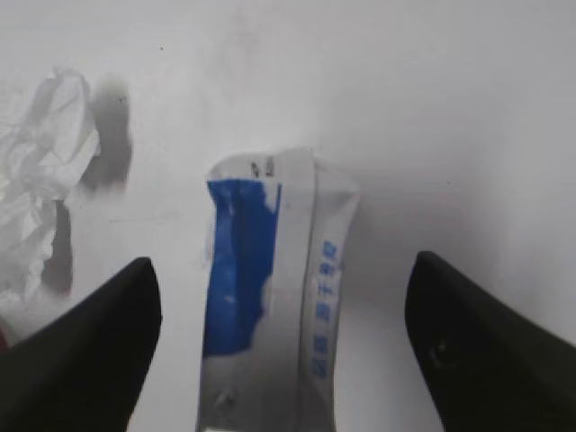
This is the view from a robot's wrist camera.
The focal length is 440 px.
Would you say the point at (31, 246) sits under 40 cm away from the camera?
yes
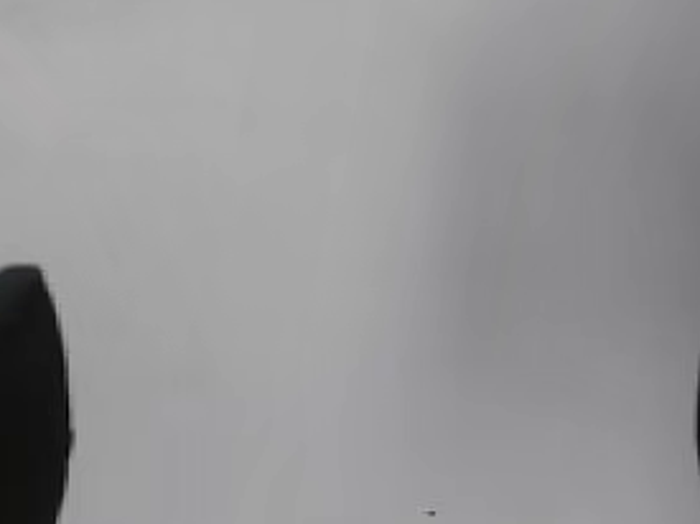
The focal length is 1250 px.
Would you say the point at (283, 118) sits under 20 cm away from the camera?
no
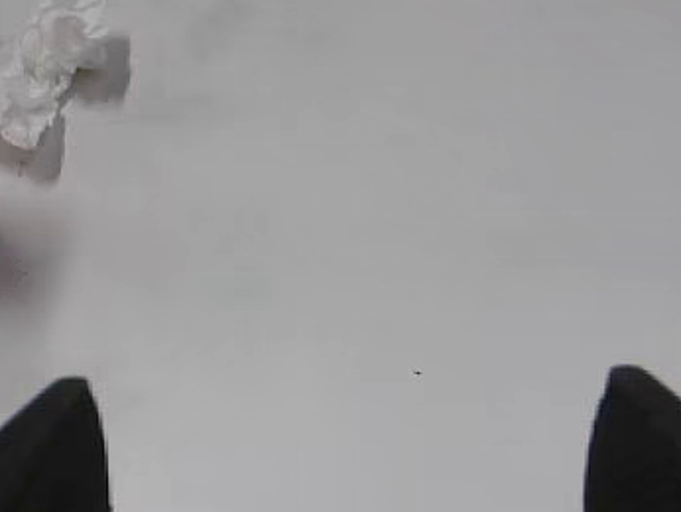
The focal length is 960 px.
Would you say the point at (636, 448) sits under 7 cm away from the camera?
no
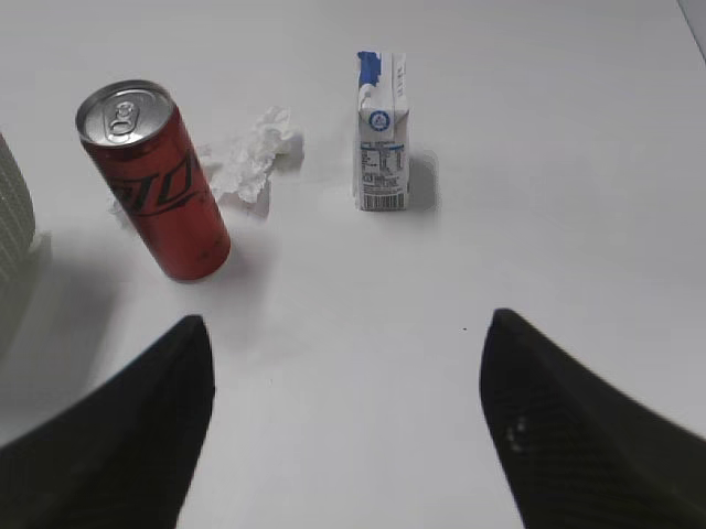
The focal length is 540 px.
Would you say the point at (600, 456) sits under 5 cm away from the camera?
no
